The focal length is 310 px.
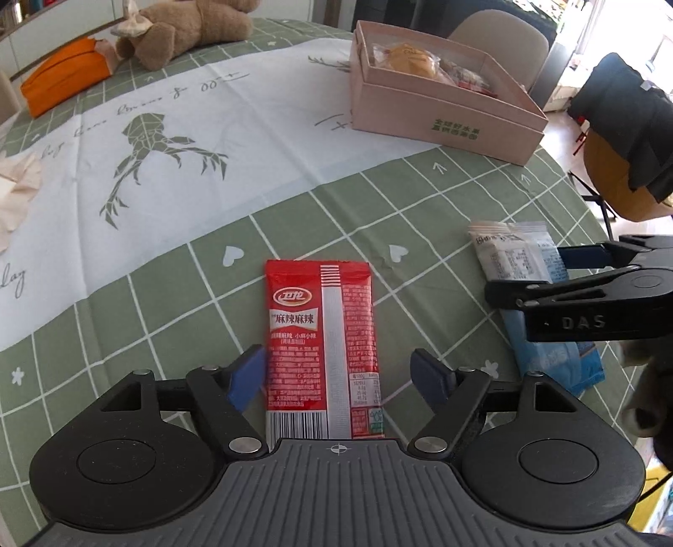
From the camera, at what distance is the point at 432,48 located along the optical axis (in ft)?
1.111

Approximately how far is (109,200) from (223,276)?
0.429 feet

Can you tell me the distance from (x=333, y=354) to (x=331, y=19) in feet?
11.246

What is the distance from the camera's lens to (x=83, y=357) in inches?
5.58

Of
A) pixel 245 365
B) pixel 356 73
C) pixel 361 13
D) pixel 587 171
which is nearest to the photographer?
pixel 245 365

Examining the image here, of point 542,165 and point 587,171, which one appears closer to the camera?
point 542,165

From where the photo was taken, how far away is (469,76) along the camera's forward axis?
0.322m

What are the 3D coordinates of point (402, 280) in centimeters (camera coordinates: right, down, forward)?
(4.2, 0.2, 19.6)

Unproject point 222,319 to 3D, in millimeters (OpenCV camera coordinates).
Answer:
(-64, 24, 169)

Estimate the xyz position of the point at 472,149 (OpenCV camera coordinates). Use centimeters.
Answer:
(14.0, -13.0, 28.0)

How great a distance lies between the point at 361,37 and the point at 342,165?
0.175 metres

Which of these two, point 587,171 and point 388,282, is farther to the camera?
point 587,171

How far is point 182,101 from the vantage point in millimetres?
277

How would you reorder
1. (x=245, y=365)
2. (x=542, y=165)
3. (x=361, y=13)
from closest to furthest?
(x=245, y=365)
(x=542, y=165)
(x=361, y=13)

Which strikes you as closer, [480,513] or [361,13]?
[480,513]

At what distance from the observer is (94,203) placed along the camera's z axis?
0.647 feet

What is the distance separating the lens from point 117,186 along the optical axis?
0.208 m

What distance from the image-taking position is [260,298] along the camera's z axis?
178mm

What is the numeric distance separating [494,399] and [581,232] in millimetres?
286

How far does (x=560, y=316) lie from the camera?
0.393ft

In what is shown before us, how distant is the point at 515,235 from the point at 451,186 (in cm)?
7.3

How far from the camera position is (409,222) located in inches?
8.74

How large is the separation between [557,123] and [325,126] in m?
3.210
